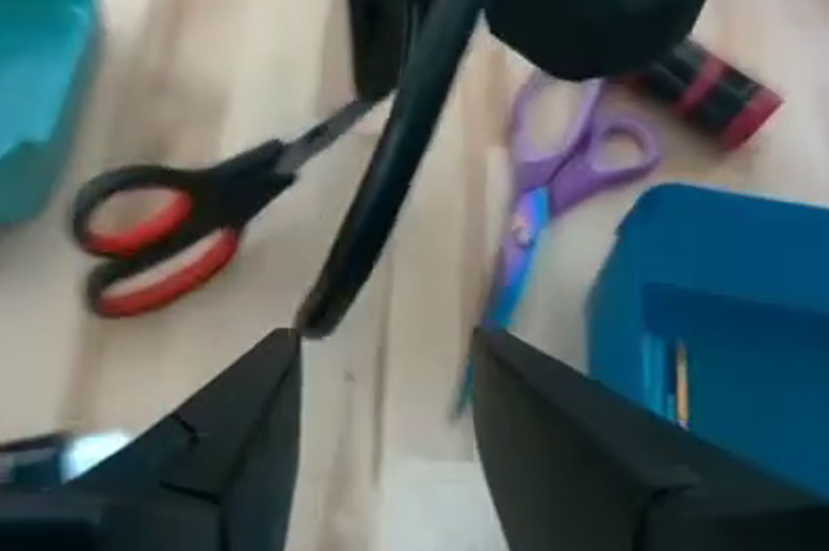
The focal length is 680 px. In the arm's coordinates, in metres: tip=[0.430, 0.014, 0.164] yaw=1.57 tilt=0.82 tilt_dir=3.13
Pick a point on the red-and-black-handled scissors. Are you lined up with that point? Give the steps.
Red-and-black-handled scissors: at (221, 194)
Going straight down, the gripper lands at: (348, 489)
Error right in the picture ≈ -0.053 m
Error up in the picture ≈ 0.112 m
Picture right, in the arm's axes = (cos(yaw), sin(yaw)) = (cos(1.57), sin(1.57)) = (0.001, 1.000)
Picture up, in the arm's axes = (-sin(yaw), cos(yaw)) = (-1.000, 0.001)
Move = error right × picture right + error up × picture up = -0.053 × (0.001, 1.000) + 0.112 × (-1.000, 0.001) = (-0.112, -0.053) m
Target = tip + move = (0.430, 0.014) + (-0.112, -0.053) = (0.318, -0.039) m
Length of the move = √((-0.112)² + (-0.053)²) = 0.124 m
Lined up (within 0.02 m)? 0.124 ≥ 0.02, so no
